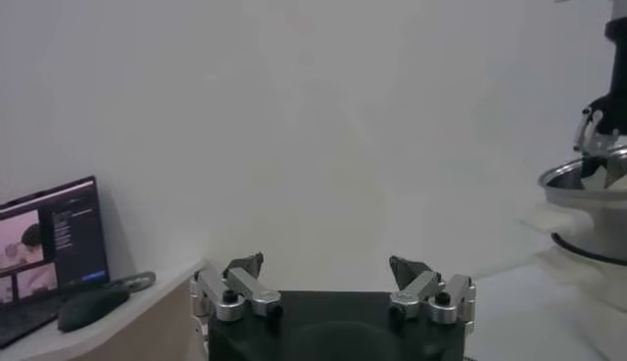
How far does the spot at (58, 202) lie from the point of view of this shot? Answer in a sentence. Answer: The camera is separated from the spot at (58, 202) by 745 mm.
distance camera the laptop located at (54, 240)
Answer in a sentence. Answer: The picture puts the laptop located at (54, 240) at a depth of 738 mm.
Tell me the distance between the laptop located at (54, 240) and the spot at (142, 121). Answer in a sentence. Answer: The distance of the laptop located at (54, 240) from the spot at (142, 121) is about 345 mm.
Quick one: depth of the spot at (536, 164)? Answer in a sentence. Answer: Relative to the camera, the spot at (536, 164) sits at a depth of 651 mm.
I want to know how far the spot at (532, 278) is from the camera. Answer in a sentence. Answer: The z-distance from the camera to the spot at (532, 278) is 606 mm.
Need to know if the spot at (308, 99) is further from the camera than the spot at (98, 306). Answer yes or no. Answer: yes
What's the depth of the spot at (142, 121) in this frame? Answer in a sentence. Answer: The spot at (142, 121) lies at roughly 735 mm from the camera.
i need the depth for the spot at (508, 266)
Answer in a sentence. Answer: Along the camera's viewing axis, the spot at (508, 266) is 671 mm out.
